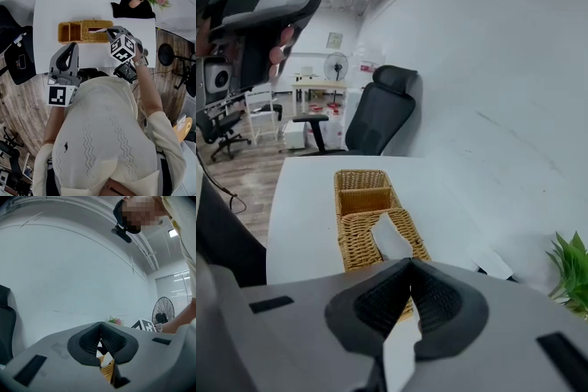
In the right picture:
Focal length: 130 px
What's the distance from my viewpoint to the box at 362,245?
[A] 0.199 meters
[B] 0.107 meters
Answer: [A] 0.199 meters
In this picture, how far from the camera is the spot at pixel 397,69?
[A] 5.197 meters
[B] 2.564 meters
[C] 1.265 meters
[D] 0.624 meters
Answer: [D] 0.624 meters
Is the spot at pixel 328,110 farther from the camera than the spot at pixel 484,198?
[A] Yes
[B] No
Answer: [A] Yes
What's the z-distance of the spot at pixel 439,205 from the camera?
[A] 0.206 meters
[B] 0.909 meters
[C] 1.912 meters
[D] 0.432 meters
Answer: [D] 0.432 meters
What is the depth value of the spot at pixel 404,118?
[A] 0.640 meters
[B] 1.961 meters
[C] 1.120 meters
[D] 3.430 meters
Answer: [A] 0.640 meters
